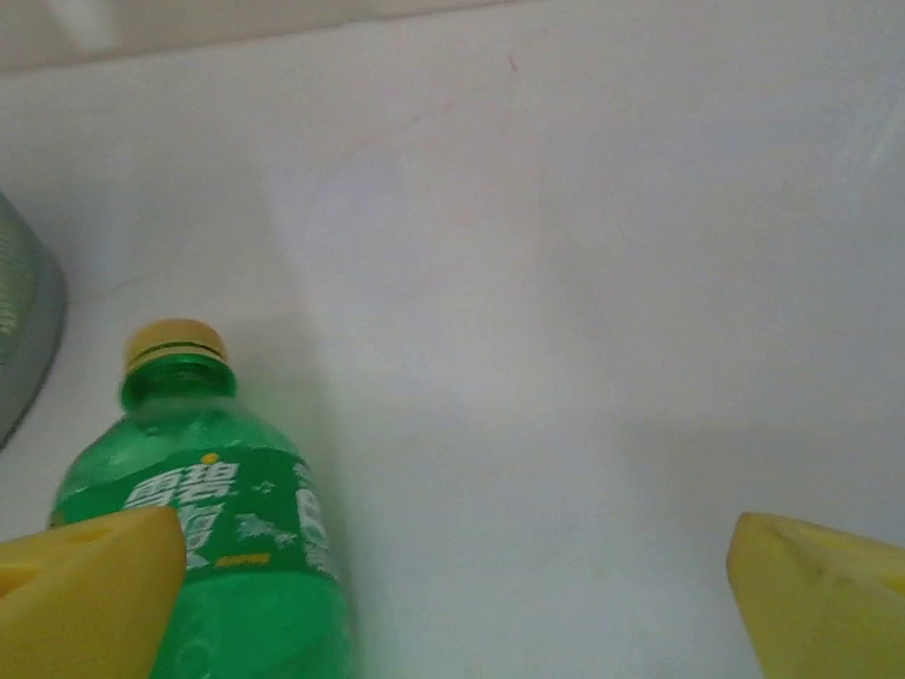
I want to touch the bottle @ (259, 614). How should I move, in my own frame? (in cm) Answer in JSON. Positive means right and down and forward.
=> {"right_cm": -4.1, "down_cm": 3.0, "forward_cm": 0.7}
